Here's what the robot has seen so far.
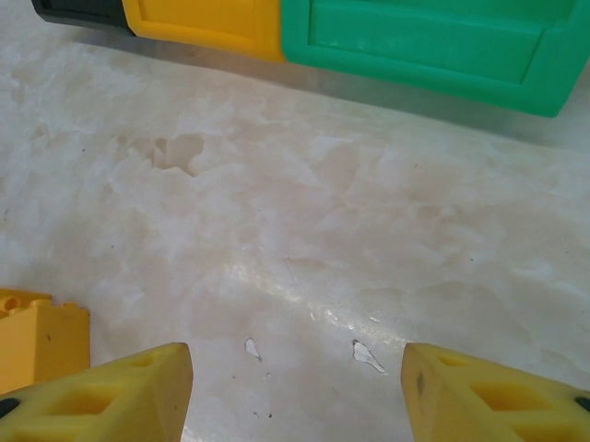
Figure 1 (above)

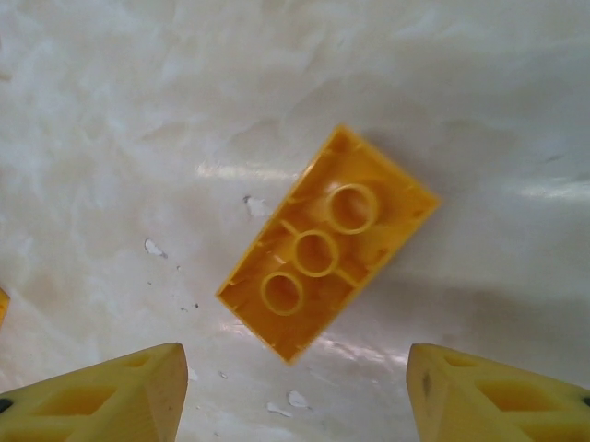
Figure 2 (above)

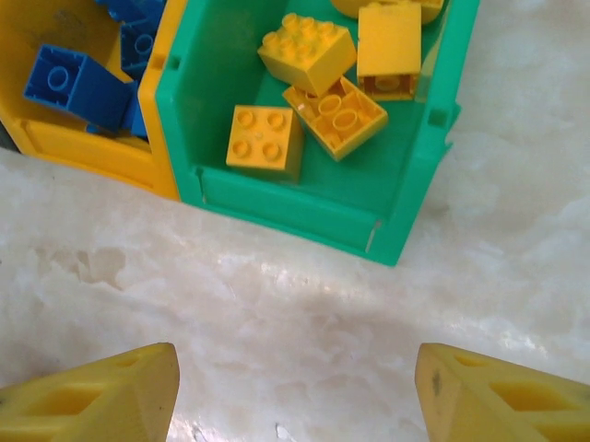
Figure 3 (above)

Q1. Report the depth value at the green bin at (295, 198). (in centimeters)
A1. approx. 17.3 cm

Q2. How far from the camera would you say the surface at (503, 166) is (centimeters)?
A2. approx. 19.7 cm

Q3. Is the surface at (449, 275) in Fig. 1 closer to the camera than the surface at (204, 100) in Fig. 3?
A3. yes

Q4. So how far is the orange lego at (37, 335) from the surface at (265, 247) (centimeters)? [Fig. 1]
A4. approx. 12.3 cm

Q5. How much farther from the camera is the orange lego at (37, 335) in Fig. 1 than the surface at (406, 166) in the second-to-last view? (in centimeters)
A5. 7.2 cm

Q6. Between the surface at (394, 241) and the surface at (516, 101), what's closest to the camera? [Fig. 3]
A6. the surface at (394, 241)

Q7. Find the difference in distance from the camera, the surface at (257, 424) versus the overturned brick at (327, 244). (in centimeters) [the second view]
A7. approx. 4.0 cm

